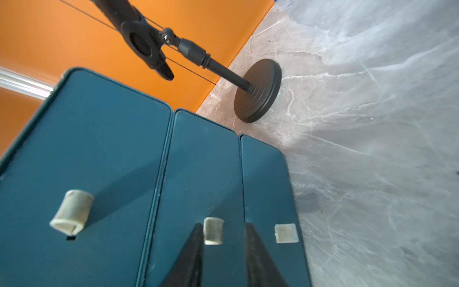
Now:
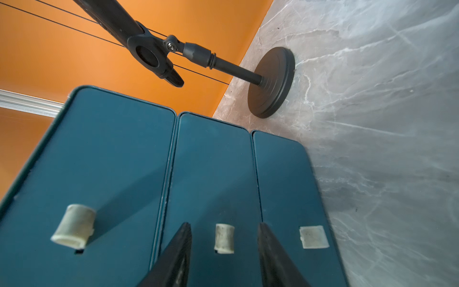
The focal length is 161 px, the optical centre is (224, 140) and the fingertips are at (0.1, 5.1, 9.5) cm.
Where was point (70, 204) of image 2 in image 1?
[70, 189]
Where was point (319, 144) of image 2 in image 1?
[295, 152]
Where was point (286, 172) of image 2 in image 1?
[267, 175]
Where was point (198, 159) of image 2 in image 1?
[192, 156]
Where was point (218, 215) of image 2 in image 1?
[207, 209]
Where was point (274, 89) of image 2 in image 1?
[261, 98]
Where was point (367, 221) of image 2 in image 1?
[329, 221]
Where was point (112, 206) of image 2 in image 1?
[107, 194]
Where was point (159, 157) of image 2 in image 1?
[154, 151]
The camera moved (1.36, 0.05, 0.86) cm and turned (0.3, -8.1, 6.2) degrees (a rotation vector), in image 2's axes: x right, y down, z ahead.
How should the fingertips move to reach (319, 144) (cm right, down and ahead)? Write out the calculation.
Match in image 1: (295, 152)
Lens distortion: small
Without the rotation = (295, 152) rotated by (-0.3, 8.1, -6.2) degrees = (325, 144)
Shift in x = 325 - 319 = 6 px, too small to triangulate
Estimated depth ≈ 18.0 cm
Right of the camera = (x - centre x) * depth / focal length = (319 - 224) * 18.0 / 161 = 10.6 cm
Down from the camera = (y - centre y) * depth / focal length = (144 - 140) * 18.0 / 161 = 0.4 cm
From the fingertips = (right, down, depth) - fingertips = (10.6, 0.4, 18.0) - (0.1, 5.1, 9.5) = (10.5, -4.7, 8.5) cm
Between the fingers? no
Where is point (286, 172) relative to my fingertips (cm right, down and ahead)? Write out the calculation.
Match in image 1: (267, 175)
Lens distortion: small
Without the rotation = (267, 175) rotated by (-0.3, 8.1, -6.2) degrees = (296, 171)
Shift in x = 296 - 286 = 10 px
Pixels from centre = 296 - 224 = 72 px
Depth = (focal length * move right - pixels from centre * move ahead) / shift = (161 * 1.36 - 72 * 0.86) / 10 = (218.96 - 61.92) / 10 = 157.04 / 10 = 15.7 cm
Right of the camera ≈ 6.0 cm
Down from the camera ≈ 2.9 cm
From the fingertips = (right, down, depth) - fingertips = (6.0, 2.9, 15.7) - (0.1, 5.1, 9.5) = (5.9, -2.2, 6.2) cm
Between the fingers? no
